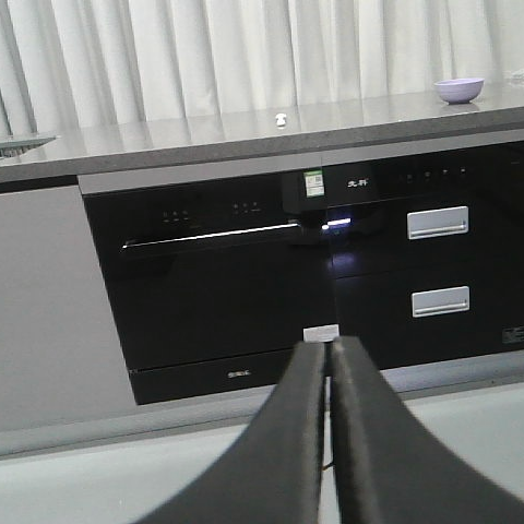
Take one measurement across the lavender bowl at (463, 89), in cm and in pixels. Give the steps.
Physical size ≈ 11.1 cm
Edges: (438, 93), (480, 88)
Apparent size = √((480 − 438)² + (93 − 88)²) = 42 px
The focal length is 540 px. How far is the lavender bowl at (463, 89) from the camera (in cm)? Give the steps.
Depth = focal length × physical size ÷ apparent size = 540 × 11.1 ÷ 42 = 142.7 cm
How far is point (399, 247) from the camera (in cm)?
145.4
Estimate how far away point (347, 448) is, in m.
0.09
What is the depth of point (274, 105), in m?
1.90
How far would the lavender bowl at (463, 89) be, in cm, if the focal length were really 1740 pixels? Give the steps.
Depth = focal length × physical size ÷ apparent size = 1740 × 11.1 ÷ 42 = 459.9 cm
